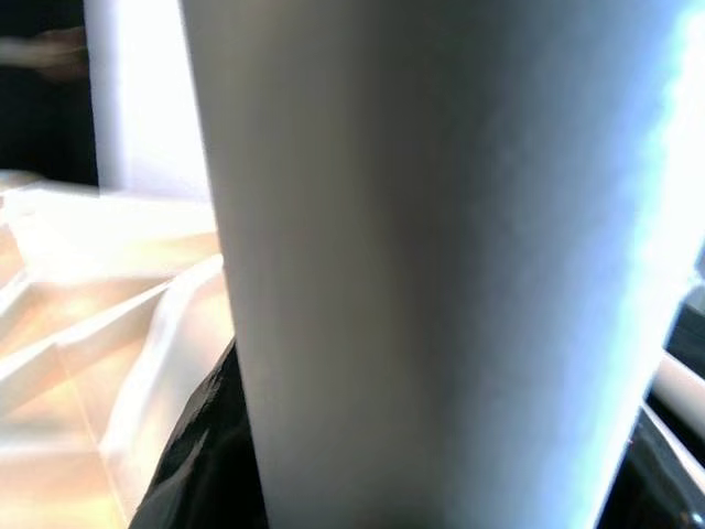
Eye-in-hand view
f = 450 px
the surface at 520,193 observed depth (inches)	1.9
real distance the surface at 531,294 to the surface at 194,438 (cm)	4.8
